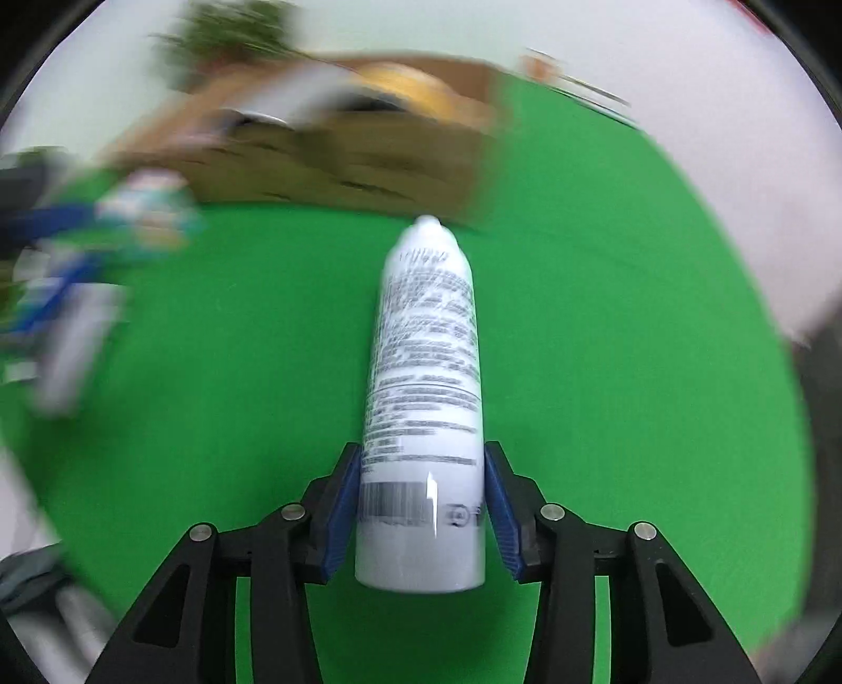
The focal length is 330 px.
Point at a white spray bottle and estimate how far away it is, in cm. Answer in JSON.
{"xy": [424, 379], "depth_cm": 11.1}
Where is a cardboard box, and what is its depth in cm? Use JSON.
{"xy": [369, 163], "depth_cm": 18.8}
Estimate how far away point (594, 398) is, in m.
0.161
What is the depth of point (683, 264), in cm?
23.0
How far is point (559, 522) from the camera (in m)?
0.072
